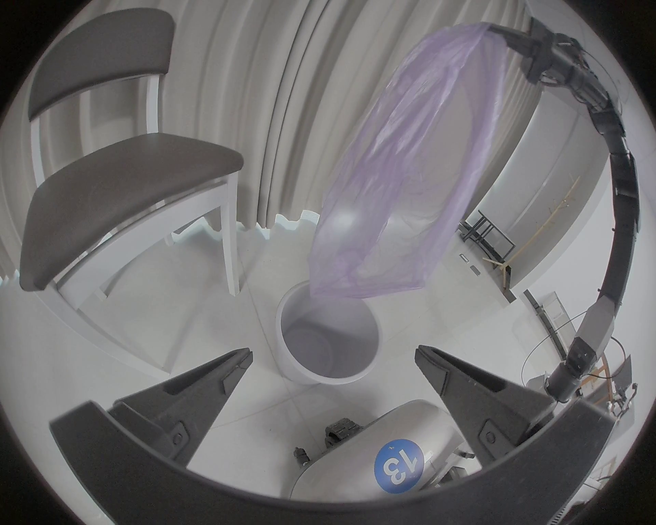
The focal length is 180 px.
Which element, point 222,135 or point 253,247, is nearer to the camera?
point 222,135

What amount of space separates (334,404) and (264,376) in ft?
0.72

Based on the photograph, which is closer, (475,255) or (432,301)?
(432,301)

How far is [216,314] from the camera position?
50.3cm

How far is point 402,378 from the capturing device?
1.781 feet

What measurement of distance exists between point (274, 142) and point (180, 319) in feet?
2.19

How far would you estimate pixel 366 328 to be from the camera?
40.2 centimetres

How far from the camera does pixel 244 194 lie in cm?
64.3

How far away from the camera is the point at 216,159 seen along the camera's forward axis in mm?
234

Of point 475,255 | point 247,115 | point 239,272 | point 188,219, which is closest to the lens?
point 188,219

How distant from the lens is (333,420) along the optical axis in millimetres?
397

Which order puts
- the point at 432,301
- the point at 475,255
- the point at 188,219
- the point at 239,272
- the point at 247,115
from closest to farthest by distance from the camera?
1. the point at 188,219
2. the point at 247,115
3. the point at 239,272
4. the point at 432,301
5. the point at 475,255

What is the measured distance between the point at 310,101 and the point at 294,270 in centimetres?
68.6

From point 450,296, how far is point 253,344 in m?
1.11

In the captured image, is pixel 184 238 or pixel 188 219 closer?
pixel 188 219

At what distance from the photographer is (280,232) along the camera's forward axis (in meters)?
0.89

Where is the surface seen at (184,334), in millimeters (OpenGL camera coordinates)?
(-433, -214, -421)

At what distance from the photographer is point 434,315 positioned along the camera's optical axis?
81.6 centimetres

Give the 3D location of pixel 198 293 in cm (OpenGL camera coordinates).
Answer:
(-45.0, -10.4, -52.5)

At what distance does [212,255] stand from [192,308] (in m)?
0.25

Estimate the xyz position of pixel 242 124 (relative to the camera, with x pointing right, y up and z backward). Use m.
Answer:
(-0.289, 0.469, -0.467)

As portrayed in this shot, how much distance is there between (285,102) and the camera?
1.428 ft

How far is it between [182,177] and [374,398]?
0.72 m
